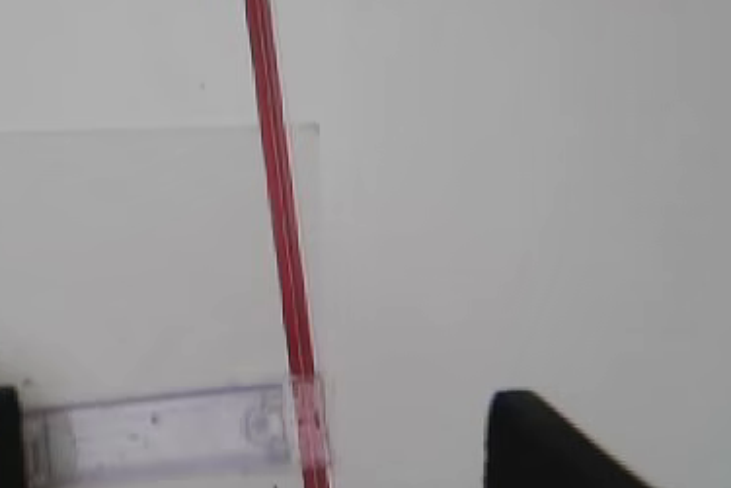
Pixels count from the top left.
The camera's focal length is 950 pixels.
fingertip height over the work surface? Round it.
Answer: ~28 cm.
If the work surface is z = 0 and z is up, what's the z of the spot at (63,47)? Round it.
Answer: ~0 cm.
